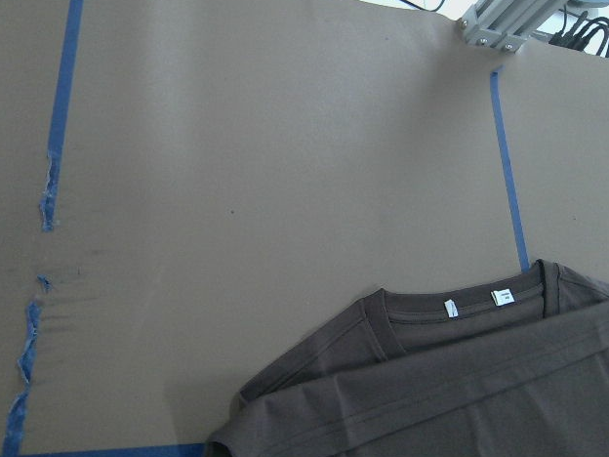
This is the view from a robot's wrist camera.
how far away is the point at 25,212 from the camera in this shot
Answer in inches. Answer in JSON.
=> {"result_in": 12.0}
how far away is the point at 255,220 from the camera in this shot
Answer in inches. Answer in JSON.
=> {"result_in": 13.9}
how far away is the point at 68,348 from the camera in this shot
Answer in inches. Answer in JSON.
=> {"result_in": 11.4}
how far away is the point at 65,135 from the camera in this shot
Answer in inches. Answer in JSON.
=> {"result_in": 13.0}
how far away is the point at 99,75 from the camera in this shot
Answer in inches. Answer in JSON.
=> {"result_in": 13.8}
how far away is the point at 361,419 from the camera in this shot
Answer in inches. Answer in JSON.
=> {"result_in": 13.0}
